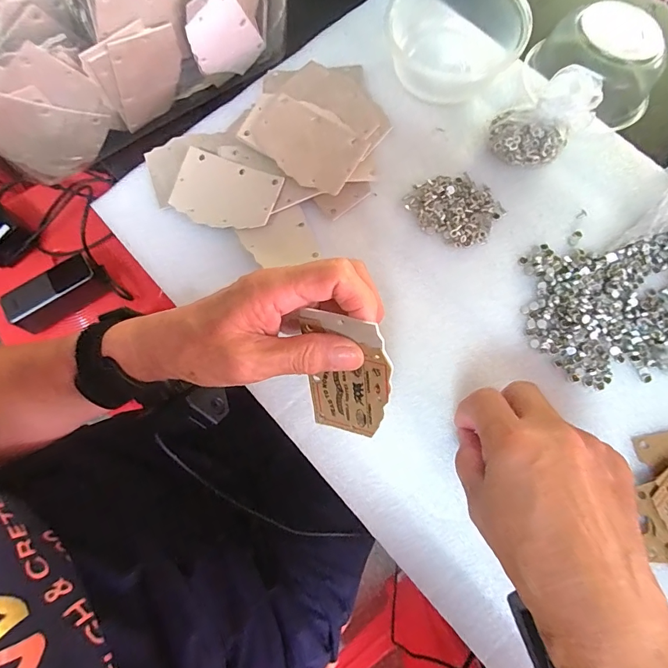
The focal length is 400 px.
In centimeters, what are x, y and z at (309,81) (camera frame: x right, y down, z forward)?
(-2.0, -21.1, 33.3)

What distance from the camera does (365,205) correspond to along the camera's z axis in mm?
331

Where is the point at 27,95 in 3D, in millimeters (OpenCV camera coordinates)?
(-213, -165, 277)

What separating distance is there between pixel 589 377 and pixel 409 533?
169mm

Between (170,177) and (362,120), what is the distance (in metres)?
0.17

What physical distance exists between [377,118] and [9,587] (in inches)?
14.87

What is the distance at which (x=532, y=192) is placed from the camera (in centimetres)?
32.8

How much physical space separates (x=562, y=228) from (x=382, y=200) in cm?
14.7

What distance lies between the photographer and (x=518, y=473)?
0.637 feet

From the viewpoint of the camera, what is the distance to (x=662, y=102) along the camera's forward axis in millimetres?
457

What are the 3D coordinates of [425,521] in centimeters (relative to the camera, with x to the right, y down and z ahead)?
(6.2, 12.7, 27.1)

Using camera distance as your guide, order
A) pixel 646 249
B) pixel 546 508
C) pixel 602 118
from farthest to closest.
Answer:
1. pixel 602 118
2. pixel 646 249
3. pixel 546 508

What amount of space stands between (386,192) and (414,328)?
119 millimetres

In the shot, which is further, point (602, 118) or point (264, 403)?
point (602, 118)

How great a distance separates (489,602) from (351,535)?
16.4cm

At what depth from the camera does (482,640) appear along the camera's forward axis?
0.834 feet

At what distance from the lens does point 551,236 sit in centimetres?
31.9

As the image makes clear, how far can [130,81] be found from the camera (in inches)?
12.27

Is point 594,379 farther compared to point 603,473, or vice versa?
point 594,379

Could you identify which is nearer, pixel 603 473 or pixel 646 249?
pixel 603 473

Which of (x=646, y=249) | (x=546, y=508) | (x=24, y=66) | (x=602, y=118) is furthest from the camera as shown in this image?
(x=602, y=118)

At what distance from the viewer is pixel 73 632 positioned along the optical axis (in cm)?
19.7

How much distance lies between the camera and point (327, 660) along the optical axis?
1.256 ft
